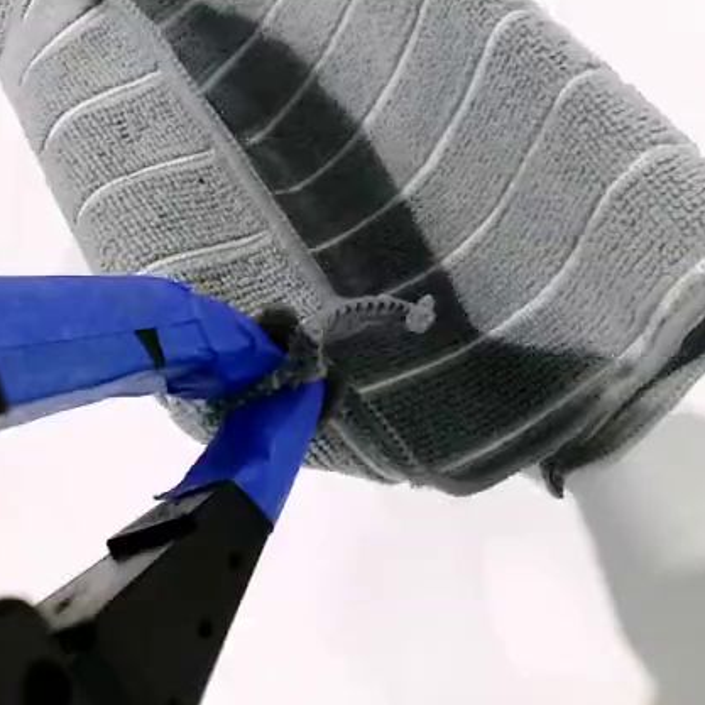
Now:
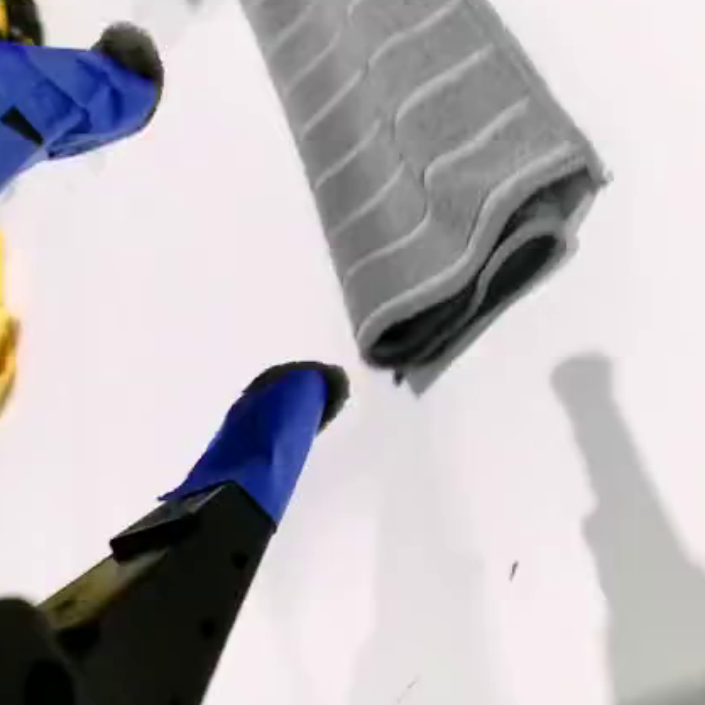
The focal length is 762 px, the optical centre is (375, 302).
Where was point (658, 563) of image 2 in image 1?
out of view
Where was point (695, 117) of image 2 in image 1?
out of view
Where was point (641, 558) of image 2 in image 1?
out of view
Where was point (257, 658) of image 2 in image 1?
out of view
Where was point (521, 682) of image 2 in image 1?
out of view
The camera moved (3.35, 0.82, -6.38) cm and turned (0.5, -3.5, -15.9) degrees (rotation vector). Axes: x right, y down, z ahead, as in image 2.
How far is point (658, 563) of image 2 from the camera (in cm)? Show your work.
Match in image 1: out of view, so can't triangulate
Depth by eye ≈ 19.2 cm
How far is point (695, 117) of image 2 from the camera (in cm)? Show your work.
Match in image 1: out of view, so can't triangulate
Depth by eye ≈ 19.5 cm
